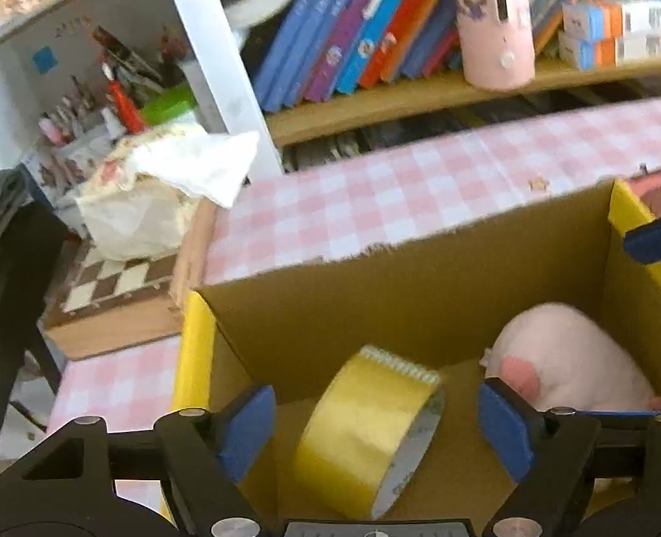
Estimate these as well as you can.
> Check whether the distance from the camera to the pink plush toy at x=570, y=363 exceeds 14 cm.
Yes
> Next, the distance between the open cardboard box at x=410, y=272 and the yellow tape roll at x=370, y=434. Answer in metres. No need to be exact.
Looks like 0.09 m.
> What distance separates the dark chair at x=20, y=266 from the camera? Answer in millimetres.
Approximately 539 mm.
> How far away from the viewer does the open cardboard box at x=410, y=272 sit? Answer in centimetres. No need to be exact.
25 cm or so.
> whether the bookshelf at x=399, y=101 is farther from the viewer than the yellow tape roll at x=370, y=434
Yes
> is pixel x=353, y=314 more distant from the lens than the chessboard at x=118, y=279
No
